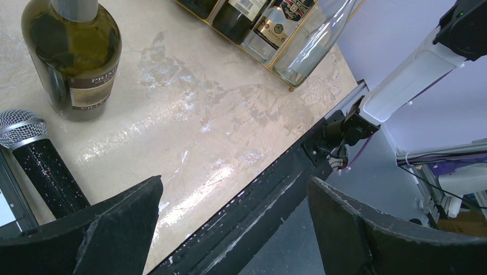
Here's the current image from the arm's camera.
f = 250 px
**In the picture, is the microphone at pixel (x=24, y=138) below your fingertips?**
No.

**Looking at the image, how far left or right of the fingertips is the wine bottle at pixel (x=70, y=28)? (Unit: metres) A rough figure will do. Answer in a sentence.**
The left/right displacement of the wine bottle at pixel (x=70, y=28) relative to the tool tip is 0.13 metres to the left.

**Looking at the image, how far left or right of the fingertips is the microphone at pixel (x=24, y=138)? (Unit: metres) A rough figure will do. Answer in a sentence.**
The left/right displacement of the microphone at pixel (x=24, y=138) relative to the tool tip is 0.26 metres to the left.

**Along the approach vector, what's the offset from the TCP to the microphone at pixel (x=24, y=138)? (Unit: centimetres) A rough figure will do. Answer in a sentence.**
The gripper's remaining advance to be level with the microphone at pixel (x=24, y=138) is 11 centimetres.

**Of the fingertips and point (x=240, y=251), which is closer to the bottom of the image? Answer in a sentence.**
Point (x=240, y=251) is closer to the bottom edge than the fingertips.

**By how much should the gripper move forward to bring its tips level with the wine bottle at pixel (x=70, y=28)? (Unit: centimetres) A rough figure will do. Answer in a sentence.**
Ignoring sideways offset, the wine bottle at pixel (x=70, y=28) is ahead of the fingertips along the gripper's pointing direction by 11 centimetres.

